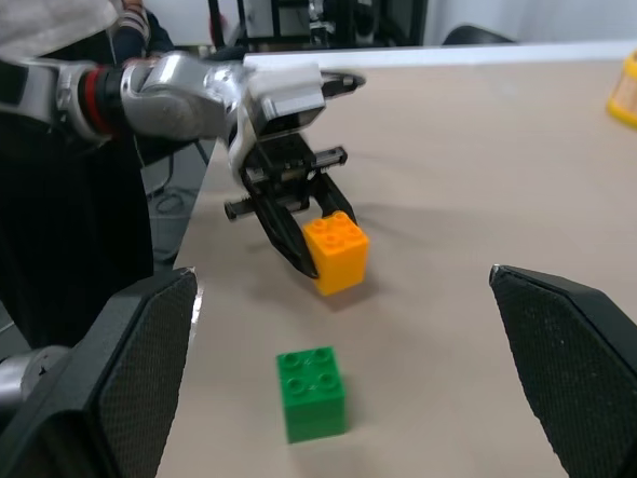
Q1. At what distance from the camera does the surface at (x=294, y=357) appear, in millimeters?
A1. Approximately 215 mm.

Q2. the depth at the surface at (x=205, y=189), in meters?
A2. Approximately 0.418 m.

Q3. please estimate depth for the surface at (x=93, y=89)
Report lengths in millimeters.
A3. Approximately 342 mm.

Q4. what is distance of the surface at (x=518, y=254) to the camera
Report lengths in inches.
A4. Approximately 13.1 in.

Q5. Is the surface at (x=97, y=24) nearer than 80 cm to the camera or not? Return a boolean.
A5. True

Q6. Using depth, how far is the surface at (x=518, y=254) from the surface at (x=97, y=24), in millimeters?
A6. Approximately 634 mm.

